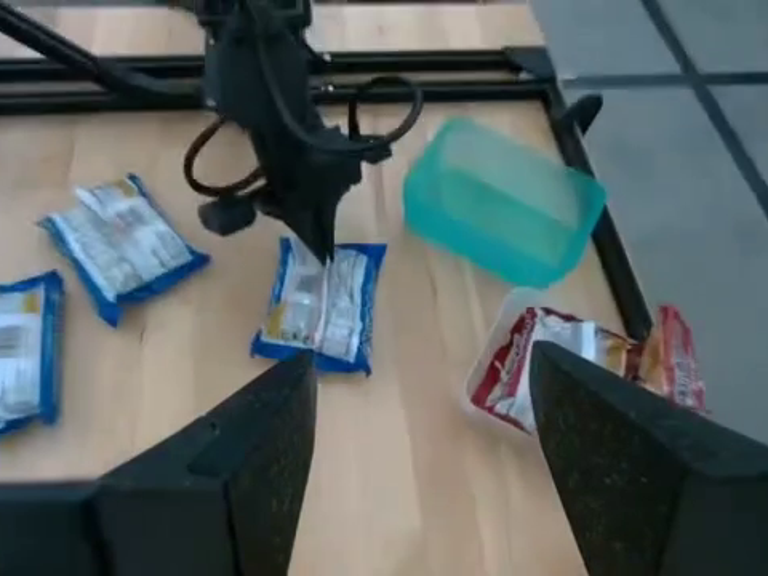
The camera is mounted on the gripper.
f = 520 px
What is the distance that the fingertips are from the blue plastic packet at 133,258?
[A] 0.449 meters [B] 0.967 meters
A

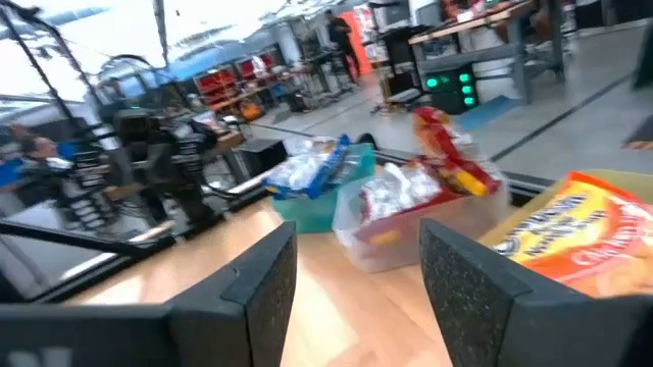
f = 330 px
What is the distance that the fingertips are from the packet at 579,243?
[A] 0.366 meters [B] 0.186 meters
B

